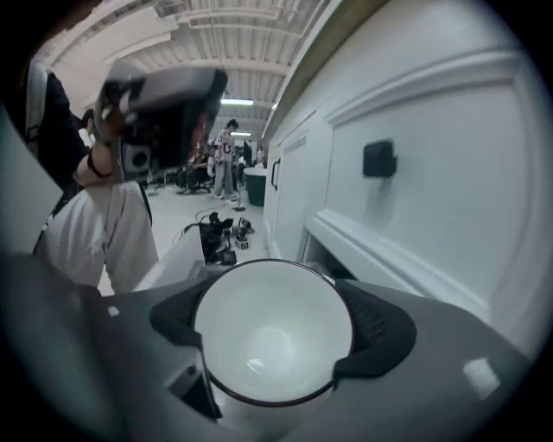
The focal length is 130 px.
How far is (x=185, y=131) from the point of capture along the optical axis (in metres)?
0.10

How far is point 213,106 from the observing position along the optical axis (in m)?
0.09

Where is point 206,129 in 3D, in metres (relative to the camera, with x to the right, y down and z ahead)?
(-0.073, -0.093, 0.110)

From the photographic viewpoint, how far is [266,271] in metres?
0.08

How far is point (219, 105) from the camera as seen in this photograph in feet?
0.31

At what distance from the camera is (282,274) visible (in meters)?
0.08

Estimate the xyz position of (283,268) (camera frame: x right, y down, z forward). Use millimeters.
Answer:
(4, 32, 81)

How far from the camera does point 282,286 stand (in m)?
0.08

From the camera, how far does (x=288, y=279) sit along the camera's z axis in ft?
0.26

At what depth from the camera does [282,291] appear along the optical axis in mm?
81
